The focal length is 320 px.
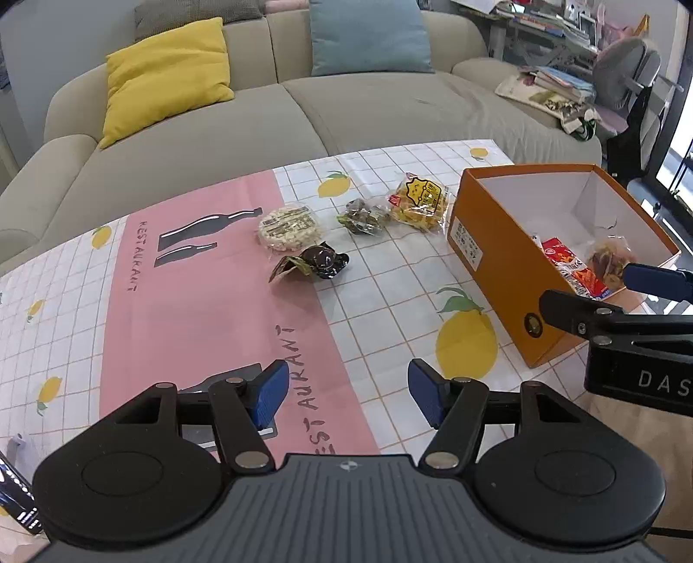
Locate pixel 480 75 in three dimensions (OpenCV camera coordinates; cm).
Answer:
(52.8, -85.9, 100.8)

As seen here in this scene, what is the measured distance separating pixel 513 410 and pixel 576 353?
31.5 centimetres

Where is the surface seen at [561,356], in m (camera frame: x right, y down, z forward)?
(0.246, 0.077, 0.308)

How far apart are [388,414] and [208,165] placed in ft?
1.842

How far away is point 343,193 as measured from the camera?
49.0cm

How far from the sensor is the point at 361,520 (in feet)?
0.148

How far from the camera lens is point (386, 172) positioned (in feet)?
1.742

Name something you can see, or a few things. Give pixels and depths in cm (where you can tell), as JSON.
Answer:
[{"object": "beige sofa", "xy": [367, 108], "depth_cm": 71.3}, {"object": "red packet", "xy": [571, 268], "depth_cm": 35.2}, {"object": "round cracker pack", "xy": [289, 227], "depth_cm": 40.8}, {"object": "grey chair", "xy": [628, 74]}, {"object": "dark packet", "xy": [320, 262], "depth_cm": 36.2}, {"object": "green-brown packet", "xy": [362, 217], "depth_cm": 40.4}]

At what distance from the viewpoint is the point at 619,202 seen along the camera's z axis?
360 millimetres

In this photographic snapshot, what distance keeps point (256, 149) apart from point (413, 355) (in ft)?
1.698

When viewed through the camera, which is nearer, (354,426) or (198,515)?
(198,515)

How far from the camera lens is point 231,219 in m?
0.456

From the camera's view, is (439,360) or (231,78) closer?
(439,360)

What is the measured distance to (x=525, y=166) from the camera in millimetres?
353

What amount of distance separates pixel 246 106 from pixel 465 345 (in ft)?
2.626

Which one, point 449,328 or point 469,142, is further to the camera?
point 469,142

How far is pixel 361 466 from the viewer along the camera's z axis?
0.059m

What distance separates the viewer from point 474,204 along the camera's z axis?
0.336 meters
